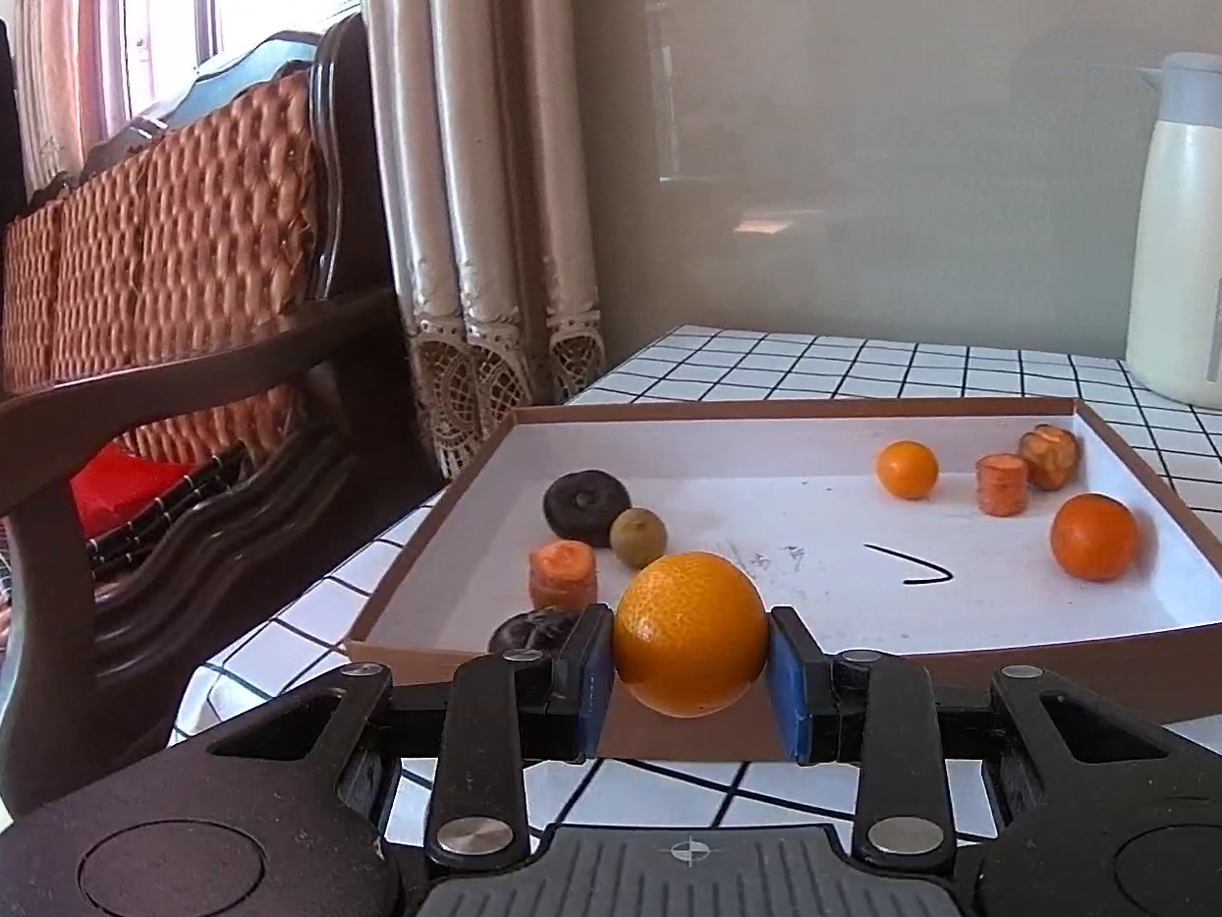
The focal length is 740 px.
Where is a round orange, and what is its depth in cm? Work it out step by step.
Position in the image: (689, 617)
Endpoints: (690, 552), (690, 716)
Apparent size = 716 - 552 = 164 px
True size ≈ 3.3 cm
Distance from the camera = focal length · true size / apparent size = 740 · 3.3 / 164 = 14.9 cm
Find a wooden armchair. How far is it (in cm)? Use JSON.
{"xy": [197, 298], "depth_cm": 79.6}
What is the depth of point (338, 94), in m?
0.661
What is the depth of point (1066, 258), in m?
0.589
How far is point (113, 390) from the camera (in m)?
0.439
